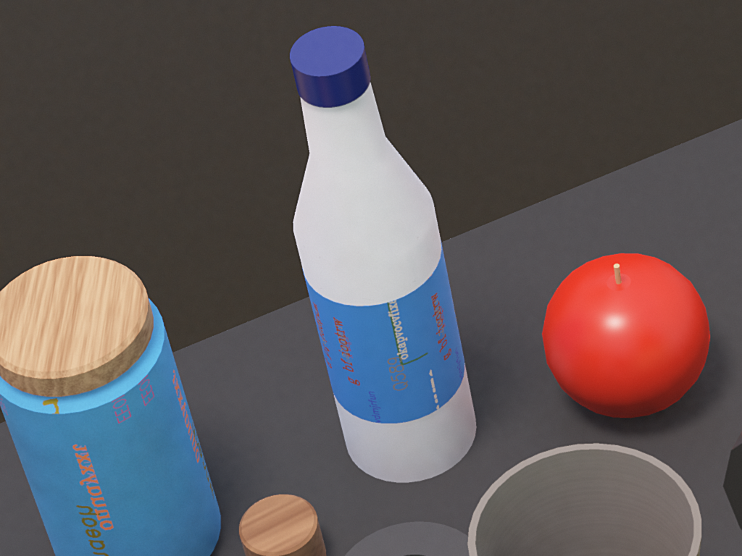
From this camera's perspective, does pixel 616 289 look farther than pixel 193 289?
No

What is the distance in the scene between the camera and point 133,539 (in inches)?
48.53

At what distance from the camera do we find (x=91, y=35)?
1695mm

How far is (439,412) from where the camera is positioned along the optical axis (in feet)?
4.15

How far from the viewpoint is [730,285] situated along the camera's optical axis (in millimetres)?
1344

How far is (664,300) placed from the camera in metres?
1.26

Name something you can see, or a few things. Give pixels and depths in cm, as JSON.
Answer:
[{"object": "cylinder", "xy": [281, 528], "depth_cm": 124.9}, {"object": "jar", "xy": [102, 414], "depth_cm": 117.8}]

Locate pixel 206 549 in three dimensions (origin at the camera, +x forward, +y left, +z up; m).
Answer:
(1.267, 0.072, -0.119)

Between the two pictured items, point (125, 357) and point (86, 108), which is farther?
point (86, 108)

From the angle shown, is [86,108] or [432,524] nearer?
[432,524]

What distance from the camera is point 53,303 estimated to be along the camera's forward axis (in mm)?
1191

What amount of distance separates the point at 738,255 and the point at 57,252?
0.57 m

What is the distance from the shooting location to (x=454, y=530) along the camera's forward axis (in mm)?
1242

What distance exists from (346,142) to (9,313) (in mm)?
158

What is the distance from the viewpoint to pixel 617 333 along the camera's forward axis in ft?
4.10

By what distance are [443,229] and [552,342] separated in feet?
2.11

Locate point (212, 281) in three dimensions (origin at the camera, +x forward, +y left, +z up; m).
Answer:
(1.859, 0.102, -0.003)

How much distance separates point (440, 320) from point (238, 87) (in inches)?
21.91
